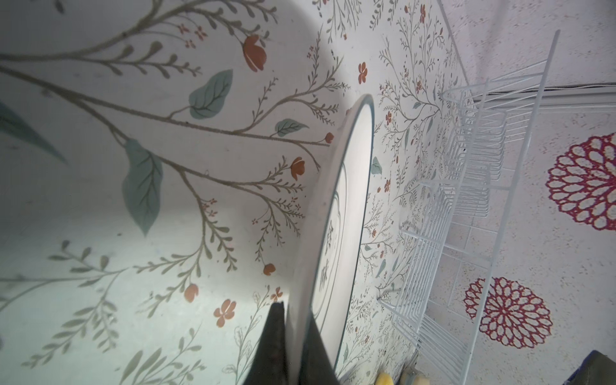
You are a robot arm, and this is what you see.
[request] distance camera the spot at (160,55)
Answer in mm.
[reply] 93 mm.
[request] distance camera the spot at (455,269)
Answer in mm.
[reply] 679 mm.
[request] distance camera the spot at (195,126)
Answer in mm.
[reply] 108 mm.
